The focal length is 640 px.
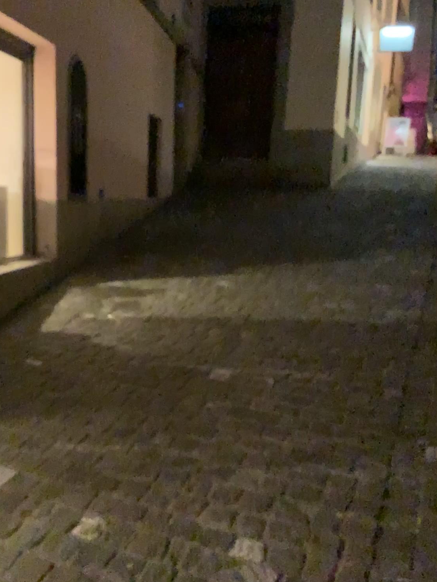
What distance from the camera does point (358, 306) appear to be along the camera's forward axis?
4.01 m

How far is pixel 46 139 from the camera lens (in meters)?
4.56

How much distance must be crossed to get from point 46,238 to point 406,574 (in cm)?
357

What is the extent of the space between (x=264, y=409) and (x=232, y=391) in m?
0.21

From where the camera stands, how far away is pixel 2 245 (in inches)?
173

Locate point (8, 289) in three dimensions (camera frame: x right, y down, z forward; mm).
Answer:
(-1284, -11, 3842)

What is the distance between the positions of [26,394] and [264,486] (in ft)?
3.84

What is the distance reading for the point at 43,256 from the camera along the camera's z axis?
15.1 ft

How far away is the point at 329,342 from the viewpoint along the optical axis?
3424 millimetres

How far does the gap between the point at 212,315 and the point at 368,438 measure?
1543 mm

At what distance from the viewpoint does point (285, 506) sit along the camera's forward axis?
6.72 ft

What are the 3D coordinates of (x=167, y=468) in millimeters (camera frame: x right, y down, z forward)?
(-179, 623, 2230)

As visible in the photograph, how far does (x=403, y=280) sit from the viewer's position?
15.1 feet

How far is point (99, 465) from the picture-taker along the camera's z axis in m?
2.23

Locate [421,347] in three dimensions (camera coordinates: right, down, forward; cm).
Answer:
(106, 30, 336)

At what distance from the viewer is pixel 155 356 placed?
3.20 meters

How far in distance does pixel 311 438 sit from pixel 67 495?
94 centimetres

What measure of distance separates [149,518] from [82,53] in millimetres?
3879
